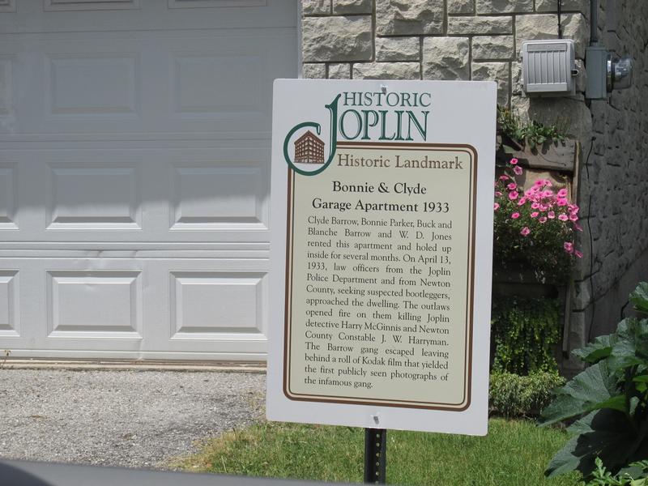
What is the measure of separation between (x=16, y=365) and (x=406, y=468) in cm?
293

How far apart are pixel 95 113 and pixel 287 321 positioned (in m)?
3.49

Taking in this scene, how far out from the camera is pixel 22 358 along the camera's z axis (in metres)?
5.93

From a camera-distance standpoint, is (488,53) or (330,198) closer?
(330,198)

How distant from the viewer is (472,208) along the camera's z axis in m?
2.67

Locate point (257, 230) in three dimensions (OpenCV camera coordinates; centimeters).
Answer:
(-41, -8, 572)

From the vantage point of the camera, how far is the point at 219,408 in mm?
4926

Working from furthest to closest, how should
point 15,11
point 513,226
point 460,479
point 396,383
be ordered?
point 15,11 → point 513,226 → point 460,479 → point 396,383

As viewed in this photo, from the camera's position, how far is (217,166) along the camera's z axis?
573 cm

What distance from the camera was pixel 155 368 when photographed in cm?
571

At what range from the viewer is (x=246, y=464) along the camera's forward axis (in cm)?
398

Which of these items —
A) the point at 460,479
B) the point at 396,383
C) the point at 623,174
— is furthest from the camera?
the point at 623,174

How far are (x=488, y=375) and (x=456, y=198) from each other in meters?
0.52

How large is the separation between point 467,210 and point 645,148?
6.65 meters

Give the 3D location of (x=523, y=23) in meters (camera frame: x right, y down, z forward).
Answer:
(1.16, -1.27, 5.36)

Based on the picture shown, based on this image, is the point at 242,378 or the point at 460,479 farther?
the point at 242,378

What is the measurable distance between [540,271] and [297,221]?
8.81ft

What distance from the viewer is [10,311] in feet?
19.4

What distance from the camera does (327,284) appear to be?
2734mm

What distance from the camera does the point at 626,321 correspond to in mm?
3139

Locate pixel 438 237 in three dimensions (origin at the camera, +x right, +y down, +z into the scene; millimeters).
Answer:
(332, -15, 2678)

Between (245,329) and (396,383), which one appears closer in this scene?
(396,383)

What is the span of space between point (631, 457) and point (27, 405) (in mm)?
3302
